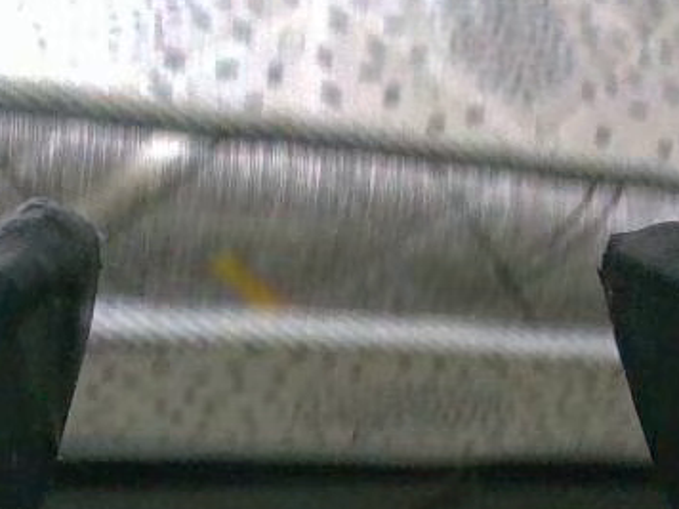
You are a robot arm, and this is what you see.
- How far is the surface at (409,197) from me, looking through this camera? No need to be exact. Tell me briefly.
- Depth: 10 inches.
- Less than 20 inches from the camera: is that where the surface at (126,119) is?
- yes
- If you stretched a string from the surface at (145,31) straight to the surface at (409,197), how long would it be? No need to be exact. Tell me briefly.
- The distance is about 4 inches.
- What is the distance between the camera and the surface at (346,229)? No need to be exact. Tell me briefly.
- I'd estimate 10 inches.
